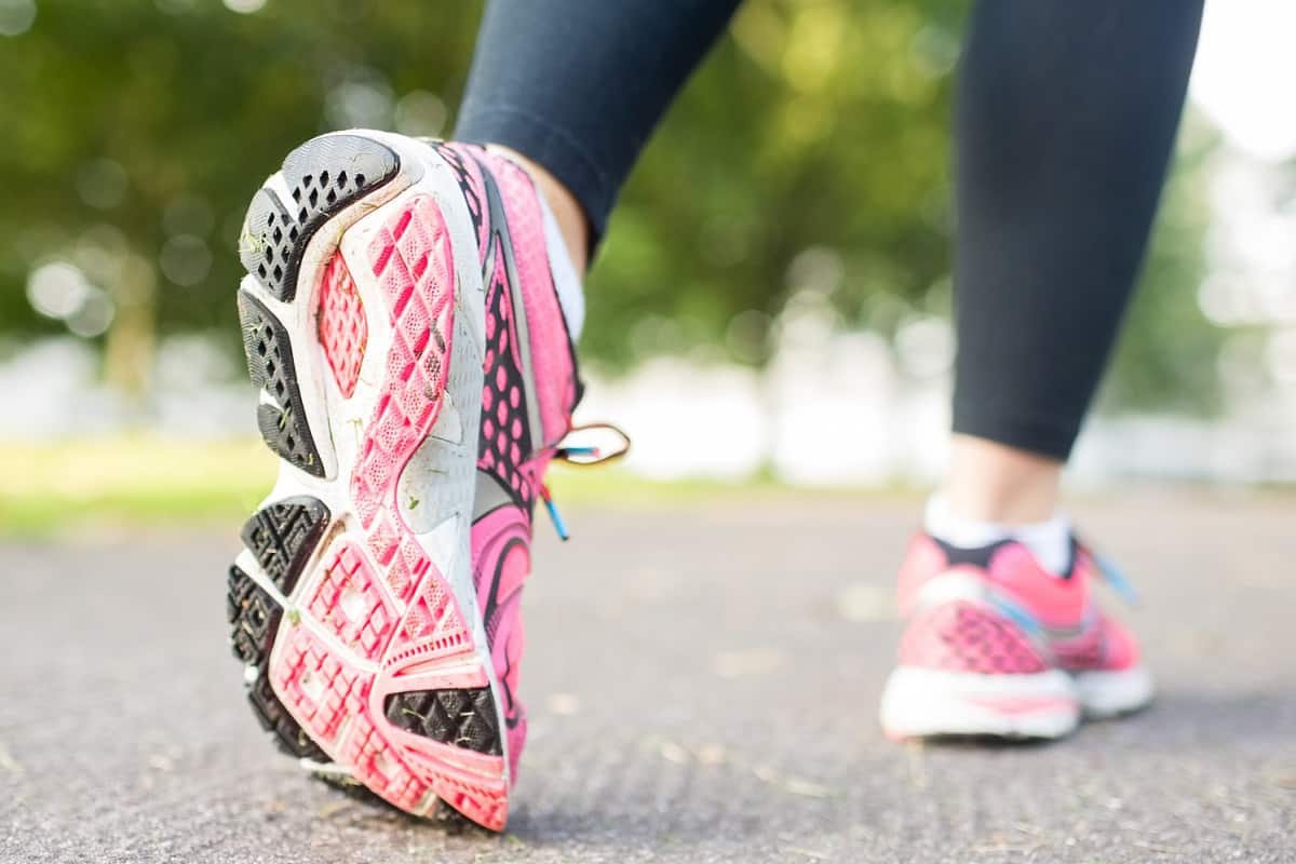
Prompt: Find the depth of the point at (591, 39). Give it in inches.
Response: 32.4 inches

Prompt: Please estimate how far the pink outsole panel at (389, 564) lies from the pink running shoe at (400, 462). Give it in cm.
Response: 3.8 centimetres

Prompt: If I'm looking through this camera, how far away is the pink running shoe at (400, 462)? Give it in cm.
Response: 69.6 centimetres

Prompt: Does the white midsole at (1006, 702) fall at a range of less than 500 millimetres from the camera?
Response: nope

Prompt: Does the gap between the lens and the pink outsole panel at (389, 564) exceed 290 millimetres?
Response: yep

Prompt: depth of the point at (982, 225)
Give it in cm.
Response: 96.7 centimetres

